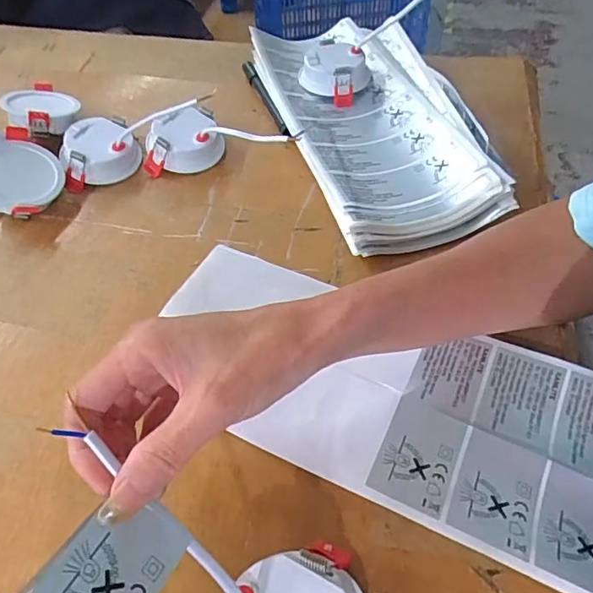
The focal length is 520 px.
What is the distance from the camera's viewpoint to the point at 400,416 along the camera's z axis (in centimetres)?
31.7

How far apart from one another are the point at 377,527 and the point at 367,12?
7.643 ft

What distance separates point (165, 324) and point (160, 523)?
0.275 ft

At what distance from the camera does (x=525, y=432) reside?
31.4 cm

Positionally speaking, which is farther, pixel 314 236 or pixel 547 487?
pixel 314 236

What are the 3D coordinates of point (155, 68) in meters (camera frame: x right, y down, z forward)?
(-0.164, -0.265, 0.582)

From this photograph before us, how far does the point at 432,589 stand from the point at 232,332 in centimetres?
15.9

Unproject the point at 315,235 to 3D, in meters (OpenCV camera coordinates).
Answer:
(0.015, -0.050, 0.421)

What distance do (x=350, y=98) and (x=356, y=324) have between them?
0.326m

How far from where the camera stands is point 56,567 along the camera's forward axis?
20.6cm

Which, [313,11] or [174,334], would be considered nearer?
[174,334]

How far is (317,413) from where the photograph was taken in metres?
0.321

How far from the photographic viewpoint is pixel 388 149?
1.505 ft

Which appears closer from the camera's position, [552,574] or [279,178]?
[552,574]

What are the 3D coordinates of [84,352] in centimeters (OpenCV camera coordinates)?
(-14.3, 3.7, 35.1)

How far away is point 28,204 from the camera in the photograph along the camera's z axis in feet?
1.355

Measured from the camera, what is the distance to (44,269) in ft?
1.316

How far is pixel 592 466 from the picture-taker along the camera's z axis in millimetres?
300

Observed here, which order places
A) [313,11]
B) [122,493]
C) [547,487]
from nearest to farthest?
[122,493], [547,487], [313,11]

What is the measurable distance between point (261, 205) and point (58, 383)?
21.1cm

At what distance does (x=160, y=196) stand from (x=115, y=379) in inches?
10.06

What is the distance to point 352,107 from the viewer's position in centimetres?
50.0

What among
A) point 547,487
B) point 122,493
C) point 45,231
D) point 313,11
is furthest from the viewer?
point 313,11
